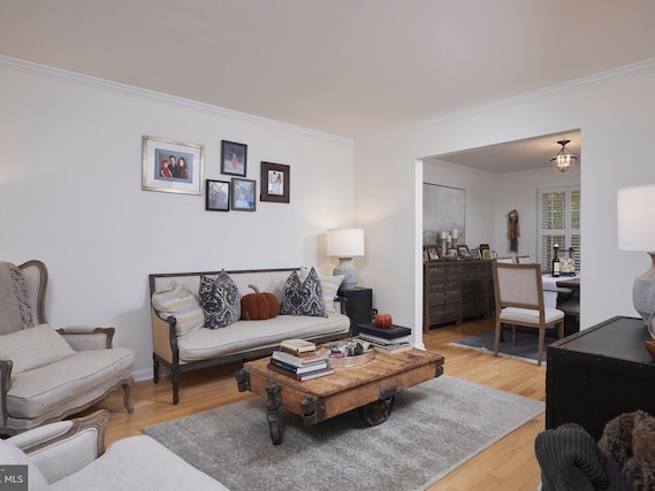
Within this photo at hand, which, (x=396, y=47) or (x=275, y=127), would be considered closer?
(x=396, y=47)

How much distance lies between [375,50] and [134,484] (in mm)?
2770

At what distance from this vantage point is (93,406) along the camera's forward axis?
2935 millimetres

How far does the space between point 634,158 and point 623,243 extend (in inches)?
63.8

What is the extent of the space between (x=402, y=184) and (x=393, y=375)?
105 inches

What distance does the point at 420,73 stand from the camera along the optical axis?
3.17 meters

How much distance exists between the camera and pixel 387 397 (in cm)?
249

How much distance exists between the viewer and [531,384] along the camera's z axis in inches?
134

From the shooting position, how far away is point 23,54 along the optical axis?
2.79 m

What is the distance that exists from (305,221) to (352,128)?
1214 millimetres

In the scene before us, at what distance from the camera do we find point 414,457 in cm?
221

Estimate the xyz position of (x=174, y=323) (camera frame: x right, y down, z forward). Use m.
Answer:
(-1.16, 0.59, 3.02)

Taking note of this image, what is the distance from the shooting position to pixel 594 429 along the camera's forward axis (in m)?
1.43

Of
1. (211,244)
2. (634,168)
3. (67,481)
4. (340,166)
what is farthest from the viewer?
(340,166)

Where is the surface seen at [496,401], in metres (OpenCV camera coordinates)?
(1.24, 1.15, 2.98)

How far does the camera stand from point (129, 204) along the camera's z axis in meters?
3.46

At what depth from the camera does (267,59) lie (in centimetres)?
292

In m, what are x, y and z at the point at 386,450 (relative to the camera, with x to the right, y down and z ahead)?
(0.33, 1.15, 2.27)

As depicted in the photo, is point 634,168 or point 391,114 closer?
point 634,168

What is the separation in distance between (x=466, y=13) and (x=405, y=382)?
2274mm

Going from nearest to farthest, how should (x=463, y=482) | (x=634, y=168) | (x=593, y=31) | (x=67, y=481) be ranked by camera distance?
(x=67, y=481)
(x=463, y=482)
(x=593, y=31)
(x=634, y=168)

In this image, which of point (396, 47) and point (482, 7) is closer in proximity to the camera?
point (482, 7)

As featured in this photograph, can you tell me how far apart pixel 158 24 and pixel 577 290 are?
534cm
